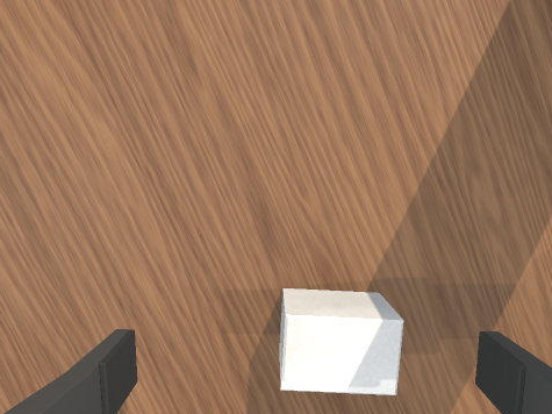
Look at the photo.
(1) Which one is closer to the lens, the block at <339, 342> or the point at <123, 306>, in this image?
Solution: The block at <339, 342>.
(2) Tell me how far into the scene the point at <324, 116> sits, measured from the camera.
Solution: 0.148 metres.
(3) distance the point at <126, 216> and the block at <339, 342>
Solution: 0.092 metres.
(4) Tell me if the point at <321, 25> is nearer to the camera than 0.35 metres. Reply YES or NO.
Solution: YES.
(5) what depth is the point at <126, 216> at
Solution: 0.150 metres.
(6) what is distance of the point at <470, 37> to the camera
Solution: 0.146 metres.
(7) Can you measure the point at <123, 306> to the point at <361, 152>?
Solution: 0.111 metres.
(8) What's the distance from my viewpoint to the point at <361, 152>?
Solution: 0.149 metres.
